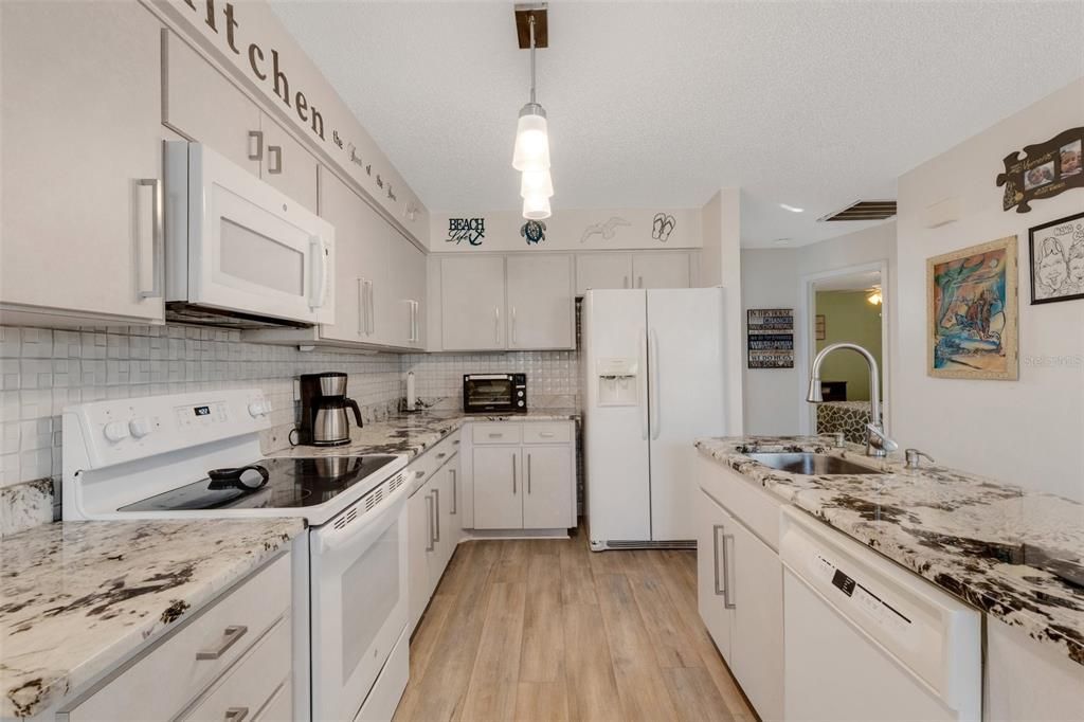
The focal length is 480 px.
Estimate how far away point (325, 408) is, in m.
2.201
